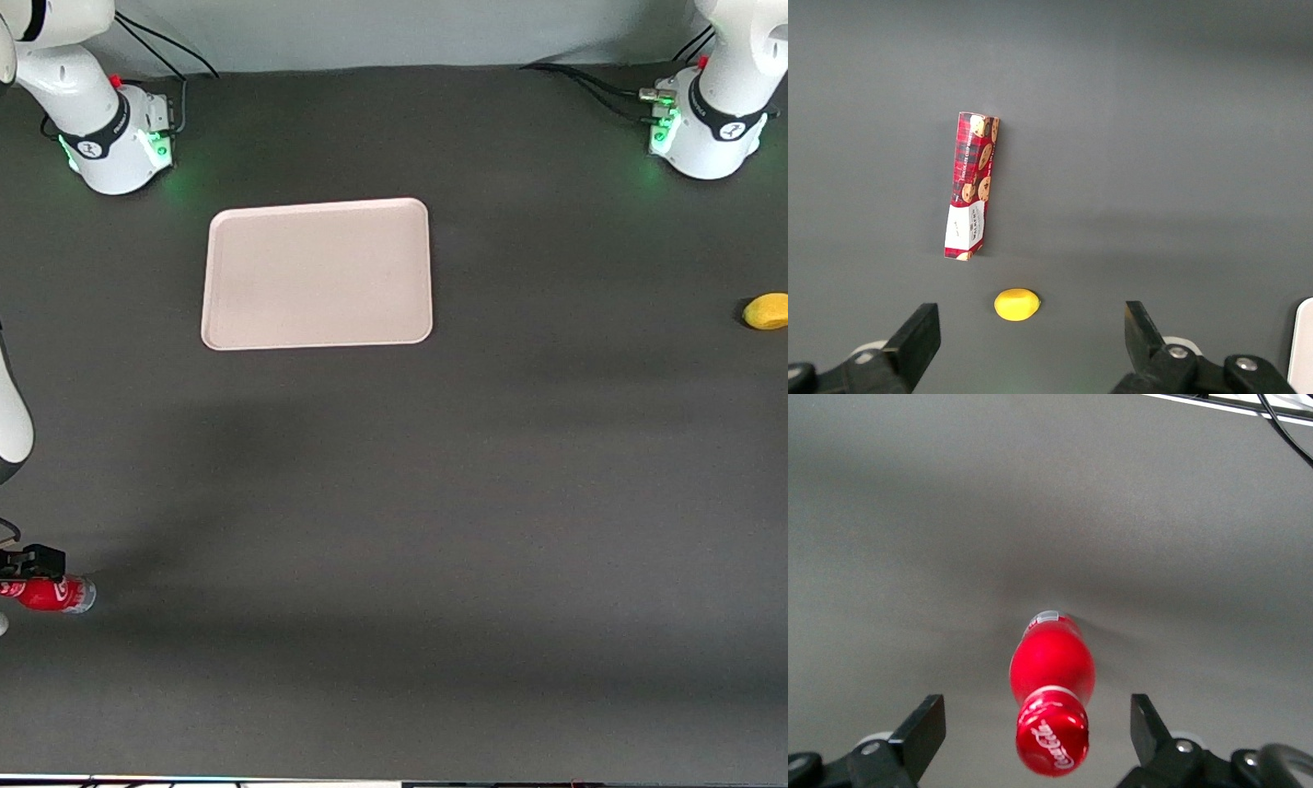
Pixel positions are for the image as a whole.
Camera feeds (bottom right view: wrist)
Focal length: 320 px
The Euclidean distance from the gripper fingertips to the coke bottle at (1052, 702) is 3.3 cm.
